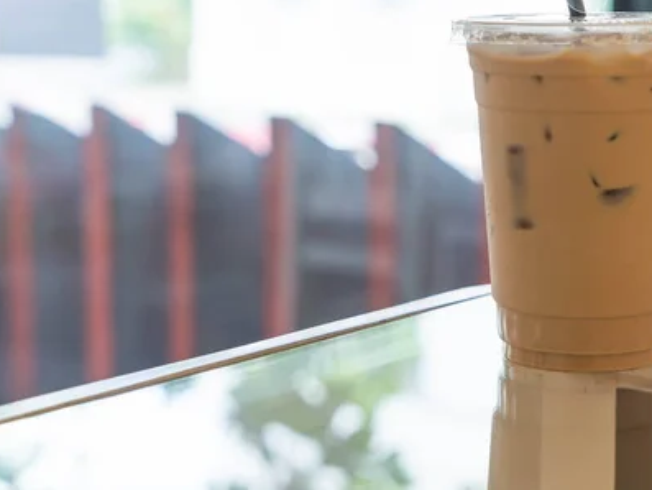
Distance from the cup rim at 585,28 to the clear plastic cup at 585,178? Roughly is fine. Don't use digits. Fifty-five millimetres
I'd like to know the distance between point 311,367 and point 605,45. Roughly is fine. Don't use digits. One hundred eighty-five millimetres
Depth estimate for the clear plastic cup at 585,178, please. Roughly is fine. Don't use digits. Six hundred sixty-seven millimetres
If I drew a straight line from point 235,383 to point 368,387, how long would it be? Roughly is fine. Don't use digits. Fifty-two millimetres
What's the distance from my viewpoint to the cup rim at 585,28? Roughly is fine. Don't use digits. Six hundred fifty-seven millimetres
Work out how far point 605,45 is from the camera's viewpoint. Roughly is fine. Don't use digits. Six hundred sixty-two millimetres
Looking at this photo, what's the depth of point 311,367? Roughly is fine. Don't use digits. Seven hundred thirty-eight millimetres
